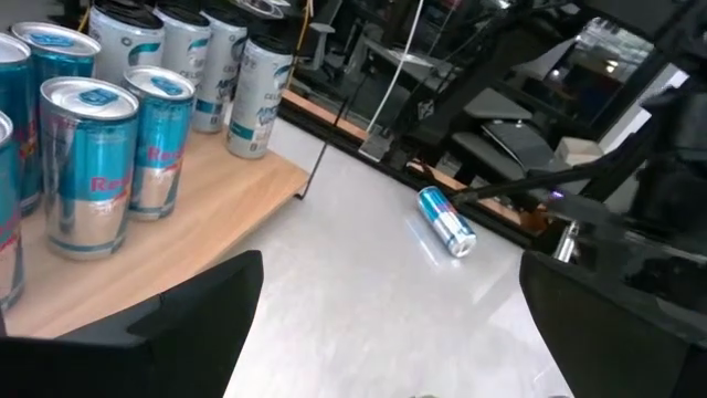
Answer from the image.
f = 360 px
The silver can at pixel (229, 31) is on the left or the right of the end effector?
left
Approach-axis distance from fingertips to the silver can at pixel (229, 31), please. [cm] Just the number.
37.3
To point my fingers straight at the blue-and-silver canned beverage at pixel (162, 88), up or down in my image?
up
Measure the sideways offset of the blue-and-silver canned beverage at pixel (162, 88) from the jaws. [cm] Just the number. Use signs: + is right.
-16.4
How far forward until the jaws are level with the blue-and-silver canned beverage at pixel (162, 88) (cm)? Just the number.
19.6
